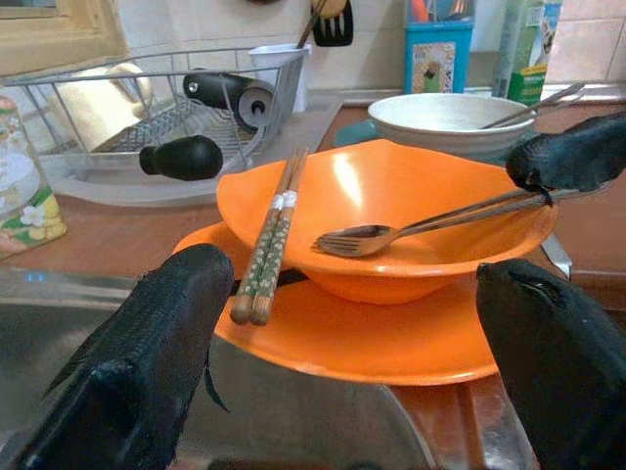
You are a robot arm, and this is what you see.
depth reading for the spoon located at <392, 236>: 26 cm
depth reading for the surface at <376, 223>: 30 cm
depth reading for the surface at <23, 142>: 32 cm
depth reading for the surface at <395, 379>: 17 cm
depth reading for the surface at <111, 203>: 38 cm
